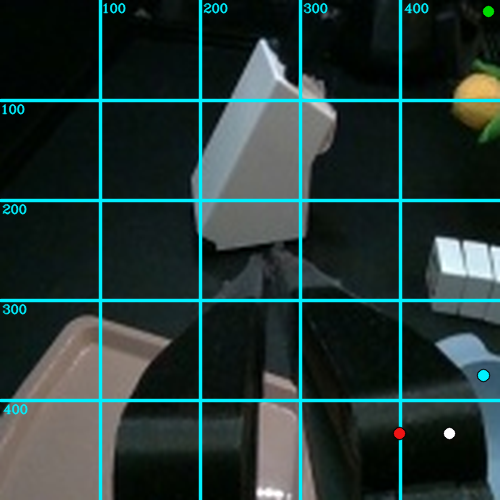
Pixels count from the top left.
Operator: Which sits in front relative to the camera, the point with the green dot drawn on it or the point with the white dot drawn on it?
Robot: the point with the white dot drawn on it
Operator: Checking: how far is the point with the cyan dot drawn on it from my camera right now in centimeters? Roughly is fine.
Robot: 36 cm
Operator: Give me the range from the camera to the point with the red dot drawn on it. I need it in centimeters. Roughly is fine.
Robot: 6 cm
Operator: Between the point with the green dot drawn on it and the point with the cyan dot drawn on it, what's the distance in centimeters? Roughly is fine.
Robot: 24 cm
